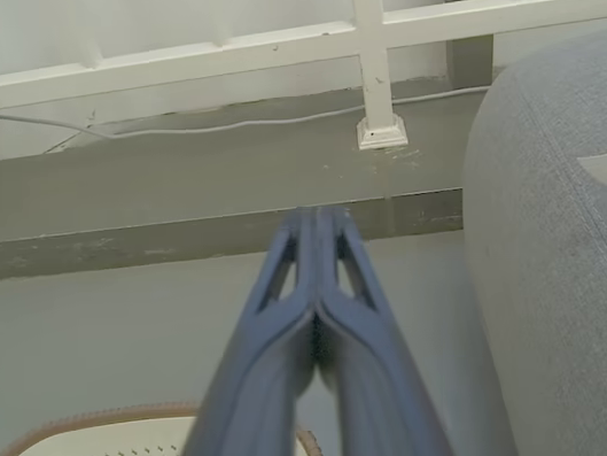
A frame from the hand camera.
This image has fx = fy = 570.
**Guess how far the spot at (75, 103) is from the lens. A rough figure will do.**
About 40 inches.

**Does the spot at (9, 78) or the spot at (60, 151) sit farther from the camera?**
The spot at (60, 151).

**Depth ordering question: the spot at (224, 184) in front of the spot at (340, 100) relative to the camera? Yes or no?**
Yes.

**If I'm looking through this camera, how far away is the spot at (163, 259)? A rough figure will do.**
About 32 inches.

